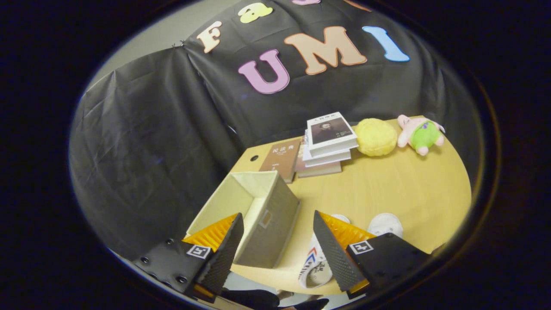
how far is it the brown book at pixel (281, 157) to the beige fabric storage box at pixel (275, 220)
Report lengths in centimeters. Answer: 37.8 centimeters
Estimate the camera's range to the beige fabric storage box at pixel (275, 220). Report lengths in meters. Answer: 0.300 meters
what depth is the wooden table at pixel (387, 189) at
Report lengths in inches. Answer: 12.3 inches
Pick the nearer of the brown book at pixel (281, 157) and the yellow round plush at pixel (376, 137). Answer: The yellow round plush
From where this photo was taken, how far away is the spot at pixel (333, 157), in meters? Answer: 0.454 meters
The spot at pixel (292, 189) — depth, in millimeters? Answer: 499 millimeters
